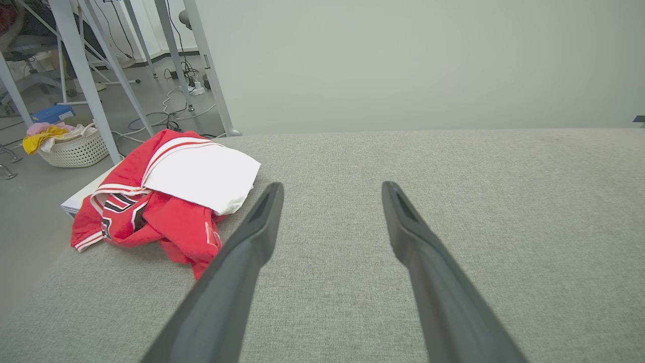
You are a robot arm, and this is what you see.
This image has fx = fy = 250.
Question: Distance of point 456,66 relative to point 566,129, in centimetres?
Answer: That's roughly 26.1cm.

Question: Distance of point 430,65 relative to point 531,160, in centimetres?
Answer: That's roughly 34.0cm.

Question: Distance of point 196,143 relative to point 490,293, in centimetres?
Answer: That's roughly 34.7cm.

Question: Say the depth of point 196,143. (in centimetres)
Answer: Depth: 30.7cm.

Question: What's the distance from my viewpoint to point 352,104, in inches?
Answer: About 26.0in.

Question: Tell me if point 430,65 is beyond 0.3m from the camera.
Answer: yep

